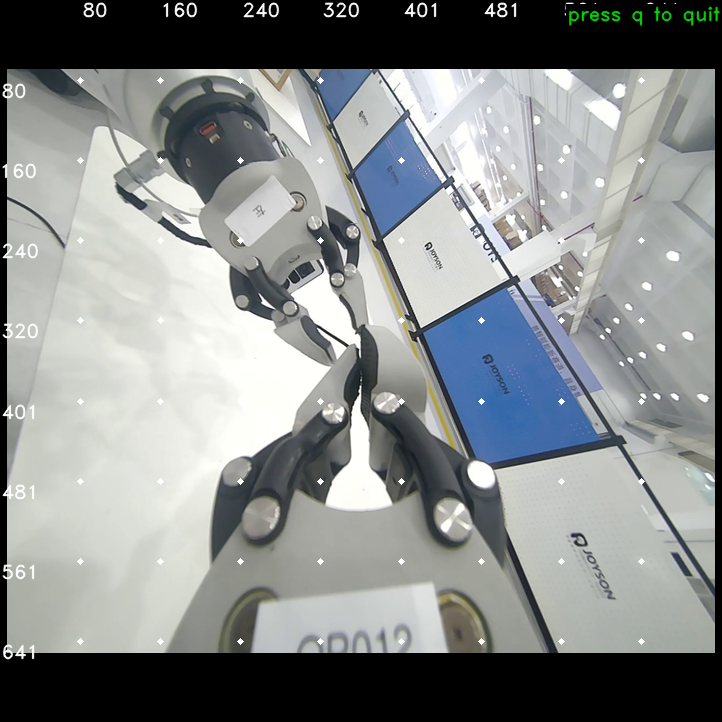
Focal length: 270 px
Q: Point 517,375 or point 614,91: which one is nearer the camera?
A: Point 517,375 is nearer the lens.
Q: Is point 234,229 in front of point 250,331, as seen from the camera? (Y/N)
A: Y
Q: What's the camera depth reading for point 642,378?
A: I'd say 5.73 meters.
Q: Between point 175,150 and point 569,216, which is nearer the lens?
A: Point 175,150 is closest.
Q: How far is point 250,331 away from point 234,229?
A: My estimate is 0.26 meters.
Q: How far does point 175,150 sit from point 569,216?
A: Around 7.11 meters, point to point.
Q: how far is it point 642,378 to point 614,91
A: Estimated: 5.67 meters.
